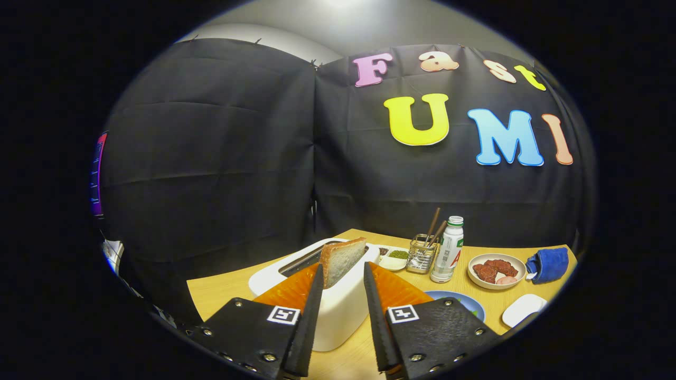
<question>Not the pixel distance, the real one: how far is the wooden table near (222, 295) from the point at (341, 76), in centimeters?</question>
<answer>140.4 centimeters</answer>
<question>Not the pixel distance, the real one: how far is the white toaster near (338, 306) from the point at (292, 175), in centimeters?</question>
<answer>90.9 centimeters</answer>
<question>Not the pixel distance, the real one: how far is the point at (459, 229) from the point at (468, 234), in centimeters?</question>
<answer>37.7 centimeters</answer>
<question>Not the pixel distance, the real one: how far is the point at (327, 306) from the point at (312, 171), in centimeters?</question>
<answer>100.6 centimeters</answer>
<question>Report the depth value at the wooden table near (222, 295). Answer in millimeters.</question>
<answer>266 millimeters</answer>
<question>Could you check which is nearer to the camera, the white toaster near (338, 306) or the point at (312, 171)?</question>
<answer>the white toaster near (338, 306)</answer>
